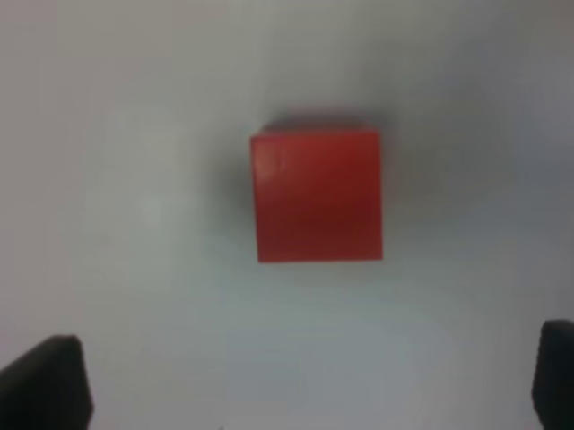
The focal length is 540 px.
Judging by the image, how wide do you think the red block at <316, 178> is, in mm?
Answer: 41 millimeters
